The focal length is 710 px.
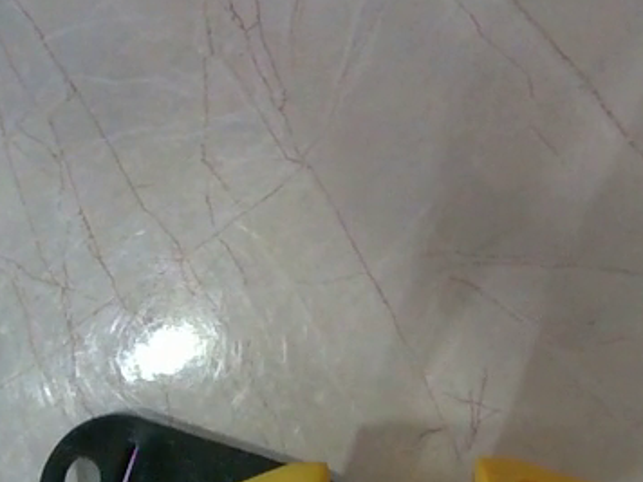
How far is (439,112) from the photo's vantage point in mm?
96

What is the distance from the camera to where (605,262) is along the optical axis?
8.9cm

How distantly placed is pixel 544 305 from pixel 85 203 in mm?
69

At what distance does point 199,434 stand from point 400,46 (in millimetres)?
62

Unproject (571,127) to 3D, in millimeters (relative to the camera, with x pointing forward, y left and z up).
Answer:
(90, -33, 15)

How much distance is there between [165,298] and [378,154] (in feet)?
0.125

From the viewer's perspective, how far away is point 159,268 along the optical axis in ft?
0.352

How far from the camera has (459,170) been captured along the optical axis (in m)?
0.095

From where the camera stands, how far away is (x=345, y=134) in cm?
10.0

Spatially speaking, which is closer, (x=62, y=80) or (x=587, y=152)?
(x=587, y=152)

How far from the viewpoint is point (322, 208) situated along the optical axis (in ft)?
0.329

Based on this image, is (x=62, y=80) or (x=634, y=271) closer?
(x=634, y=271)

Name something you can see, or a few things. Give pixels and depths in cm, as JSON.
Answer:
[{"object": "keys", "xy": [170, 470], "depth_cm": 10.3}]

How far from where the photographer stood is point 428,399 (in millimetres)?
95

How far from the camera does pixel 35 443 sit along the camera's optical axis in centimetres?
11.3

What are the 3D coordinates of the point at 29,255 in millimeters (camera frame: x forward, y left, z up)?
(114, 45, -2)

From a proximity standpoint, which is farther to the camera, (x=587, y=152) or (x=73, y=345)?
(x=73, y=345)

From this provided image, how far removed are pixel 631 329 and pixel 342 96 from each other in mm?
50
